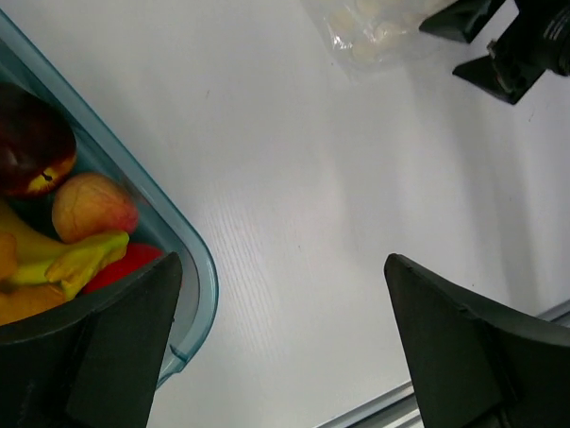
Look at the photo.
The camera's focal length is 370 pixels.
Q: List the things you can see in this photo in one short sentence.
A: There is a blue-grey bin of fruit, a clear bag with pale items in it, black gripper fingers and another black device, all over a pale surface.
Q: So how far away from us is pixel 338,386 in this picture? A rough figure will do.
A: 44cm.
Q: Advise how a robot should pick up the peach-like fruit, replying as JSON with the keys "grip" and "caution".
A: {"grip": "Close the fingers gently around opposite sides of the fruit from above", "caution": "Avoid squeezing hard or bumping the bin wall and the fruit beside it"}
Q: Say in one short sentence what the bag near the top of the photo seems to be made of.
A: It seems to be made of thin, clear plastic.
